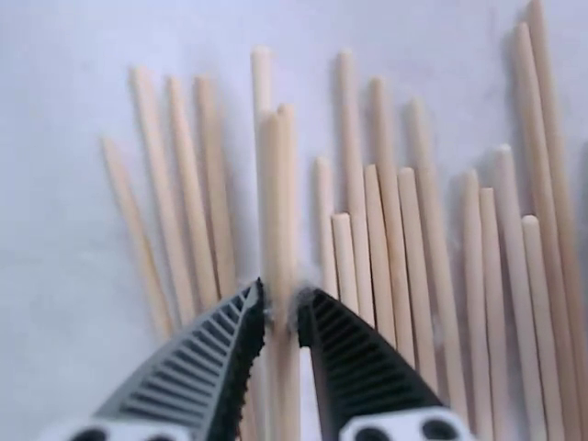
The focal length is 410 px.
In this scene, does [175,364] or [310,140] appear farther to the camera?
[310,140]

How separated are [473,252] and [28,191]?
153 millimetres

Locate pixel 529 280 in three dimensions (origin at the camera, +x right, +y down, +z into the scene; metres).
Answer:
(0.079, 0.020, 0.140)

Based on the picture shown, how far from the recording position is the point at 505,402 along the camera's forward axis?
143mm

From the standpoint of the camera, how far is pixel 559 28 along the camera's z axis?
0.437 feet

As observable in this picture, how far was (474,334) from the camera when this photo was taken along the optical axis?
141mm

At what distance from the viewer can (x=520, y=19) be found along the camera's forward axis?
5.24 inches

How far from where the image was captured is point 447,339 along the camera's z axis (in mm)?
142

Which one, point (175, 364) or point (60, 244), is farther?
point (60, 244)

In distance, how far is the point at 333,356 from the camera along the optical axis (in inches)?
3.76

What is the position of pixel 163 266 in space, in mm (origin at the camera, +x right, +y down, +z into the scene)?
(-46, 16, 145)

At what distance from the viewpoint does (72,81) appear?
139 mm

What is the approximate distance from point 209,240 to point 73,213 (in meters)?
0.048

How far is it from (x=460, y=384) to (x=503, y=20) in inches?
4.78

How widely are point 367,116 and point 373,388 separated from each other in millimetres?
87

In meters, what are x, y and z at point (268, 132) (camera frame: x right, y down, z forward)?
(-0.009, -0.029, 0.136)

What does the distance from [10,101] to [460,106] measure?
151 millimetres

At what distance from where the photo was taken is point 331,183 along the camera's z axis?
0.139m

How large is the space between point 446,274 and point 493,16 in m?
0.085

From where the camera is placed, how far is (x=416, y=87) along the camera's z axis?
0.447 ft
